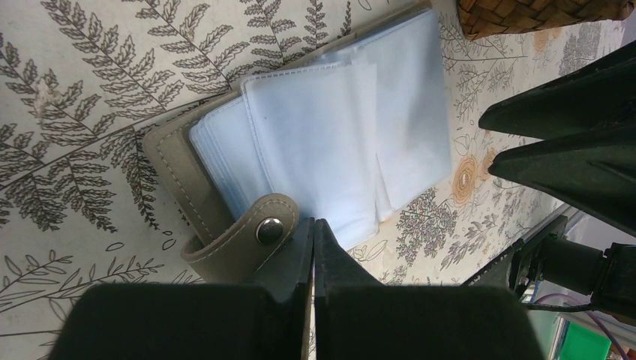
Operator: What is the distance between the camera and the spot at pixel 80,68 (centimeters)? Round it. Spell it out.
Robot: Nine centimetres
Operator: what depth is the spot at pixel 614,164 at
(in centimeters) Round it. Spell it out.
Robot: Thirteen centimetres
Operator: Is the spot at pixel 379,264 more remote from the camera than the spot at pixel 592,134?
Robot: Yes
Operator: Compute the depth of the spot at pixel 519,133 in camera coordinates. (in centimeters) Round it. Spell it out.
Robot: Seventeen centimetres
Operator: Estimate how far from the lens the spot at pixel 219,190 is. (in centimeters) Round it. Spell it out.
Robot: Twelve centimetres
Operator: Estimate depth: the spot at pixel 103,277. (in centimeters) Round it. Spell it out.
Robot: Ten centimetres
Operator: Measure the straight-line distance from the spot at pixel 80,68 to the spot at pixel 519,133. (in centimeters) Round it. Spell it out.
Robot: Nineteen centimetres
